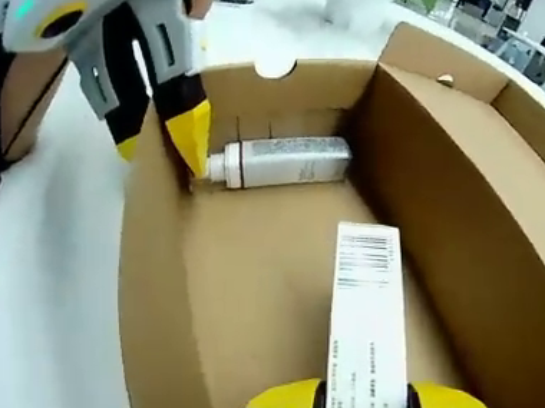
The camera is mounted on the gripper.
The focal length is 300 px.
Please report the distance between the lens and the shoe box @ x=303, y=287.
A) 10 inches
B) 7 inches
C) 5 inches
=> B
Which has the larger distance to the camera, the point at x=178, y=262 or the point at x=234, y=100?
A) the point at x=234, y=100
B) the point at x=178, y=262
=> A
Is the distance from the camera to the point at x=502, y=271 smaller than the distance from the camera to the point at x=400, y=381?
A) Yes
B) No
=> B
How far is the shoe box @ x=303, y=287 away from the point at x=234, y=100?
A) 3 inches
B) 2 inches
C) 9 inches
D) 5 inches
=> D
